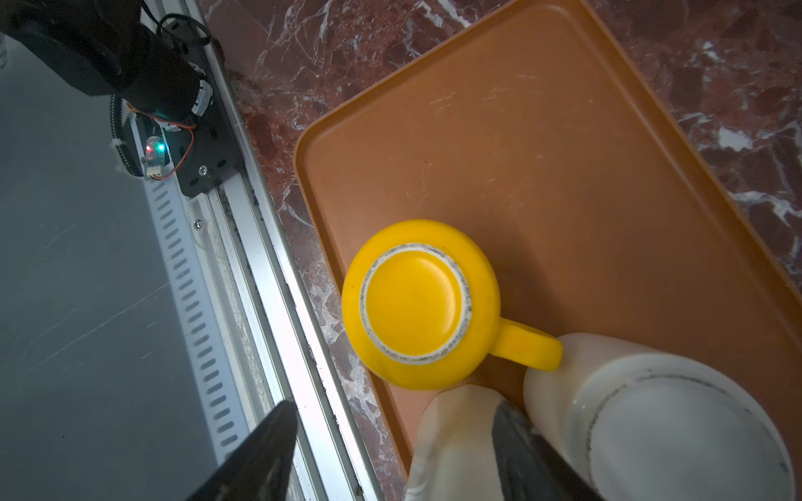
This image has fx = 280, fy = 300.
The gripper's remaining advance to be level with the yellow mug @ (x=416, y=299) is 4.5 cm.
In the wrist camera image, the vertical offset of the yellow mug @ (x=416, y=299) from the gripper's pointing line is 1.1 cm up.
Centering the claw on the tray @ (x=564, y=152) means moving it 13.8 cm right and 5.4 cm up.
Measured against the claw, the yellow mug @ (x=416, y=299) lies right.
